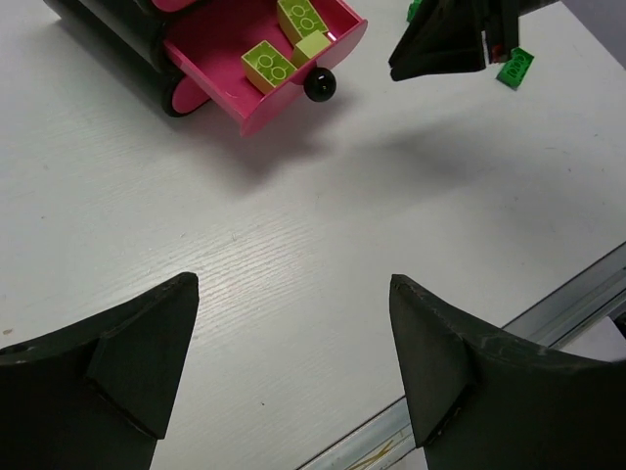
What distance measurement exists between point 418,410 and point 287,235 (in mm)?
284

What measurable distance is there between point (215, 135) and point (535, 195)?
38.1 cm

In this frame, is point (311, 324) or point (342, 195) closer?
point (311, 324)

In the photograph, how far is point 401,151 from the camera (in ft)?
1.464

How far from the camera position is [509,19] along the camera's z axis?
0.272 m

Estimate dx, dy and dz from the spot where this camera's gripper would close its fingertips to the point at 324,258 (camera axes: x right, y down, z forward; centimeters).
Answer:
(2.4, 0.3, 23.2)

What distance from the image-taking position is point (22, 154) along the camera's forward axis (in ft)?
1.197

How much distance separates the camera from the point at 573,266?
0.432 metres

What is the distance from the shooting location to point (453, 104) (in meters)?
0.488

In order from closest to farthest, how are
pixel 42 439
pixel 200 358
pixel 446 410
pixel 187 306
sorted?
1. pixel 42 439
2. pixel 446 410
3. pixel 187 306
4. pixel 200 358

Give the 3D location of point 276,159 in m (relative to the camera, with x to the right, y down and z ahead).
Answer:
(-0.031, -0.085, 0.413)

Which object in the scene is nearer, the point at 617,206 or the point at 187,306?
the point at 187,306

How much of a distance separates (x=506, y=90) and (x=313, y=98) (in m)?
0.316

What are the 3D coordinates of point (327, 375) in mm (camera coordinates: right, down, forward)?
(19, 122, 343)

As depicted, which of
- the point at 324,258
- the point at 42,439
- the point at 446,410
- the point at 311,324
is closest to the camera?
the point at 42,439

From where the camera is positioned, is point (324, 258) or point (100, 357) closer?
point (100, 357)

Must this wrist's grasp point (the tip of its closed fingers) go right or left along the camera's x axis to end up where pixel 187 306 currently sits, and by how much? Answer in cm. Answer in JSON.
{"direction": "left", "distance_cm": 3.7}

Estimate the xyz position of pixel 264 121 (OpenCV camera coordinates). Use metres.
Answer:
(-0.038, -0.107, 0.352)

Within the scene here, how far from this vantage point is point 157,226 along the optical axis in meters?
0.363

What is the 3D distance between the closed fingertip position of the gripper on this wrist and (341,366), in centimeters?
22.5

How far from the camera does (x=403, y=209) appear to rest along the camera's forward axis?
41.9 centimetres

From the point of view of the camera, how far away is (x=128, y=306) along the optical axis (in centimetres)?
10.5

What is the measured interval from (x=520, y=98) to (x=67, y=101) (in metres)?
0.554

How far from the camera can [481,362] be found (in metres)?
0.070

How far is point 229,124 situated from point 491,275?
32.6 centimetres

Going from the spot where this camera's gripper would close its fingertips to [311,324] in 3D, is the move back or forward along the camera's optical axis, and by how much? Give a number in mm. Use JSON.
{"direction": "forward", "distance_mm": 207}

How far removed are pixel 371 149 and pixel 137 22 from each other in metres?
0.260
